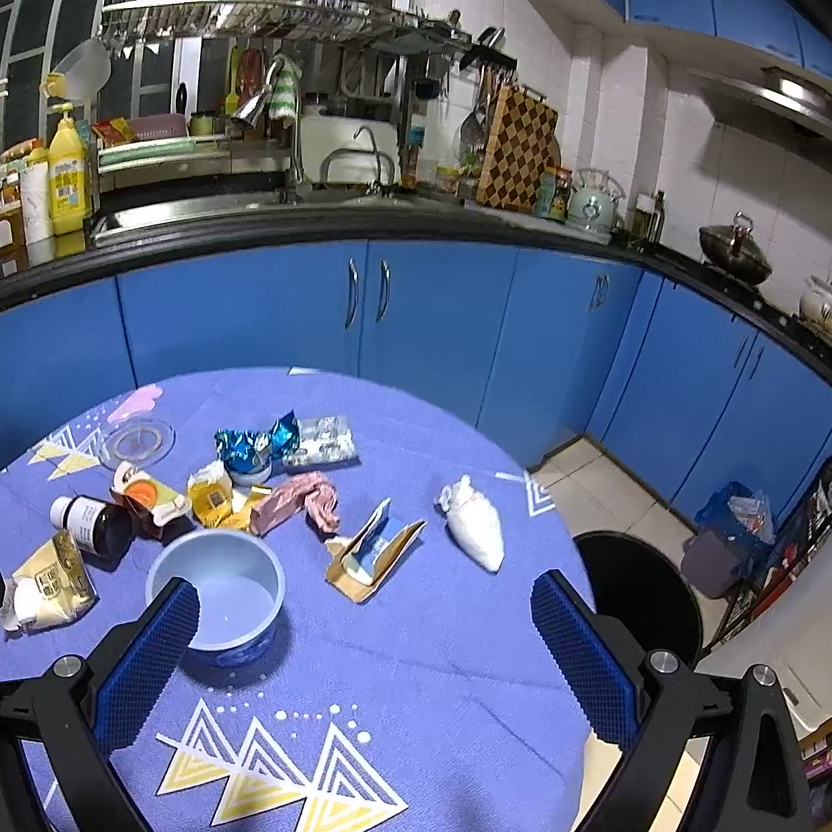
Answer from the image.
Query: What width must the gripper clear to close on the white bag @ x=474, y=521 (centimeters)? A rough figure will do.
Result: Approximately 4 centimeters
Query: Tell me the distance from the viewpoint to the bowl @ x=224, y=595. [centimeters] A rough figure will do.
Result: Approximately 27 centimeters
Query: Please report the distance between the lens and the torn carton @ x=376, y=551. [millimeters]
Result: Approximately 315 millimeters
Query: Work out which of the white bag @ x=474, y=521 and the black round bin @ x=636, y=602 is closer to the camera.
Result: The white bag
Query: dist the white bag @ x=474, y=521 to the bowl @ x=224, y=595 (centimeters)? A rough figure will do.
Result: Approximately 20 centimeters
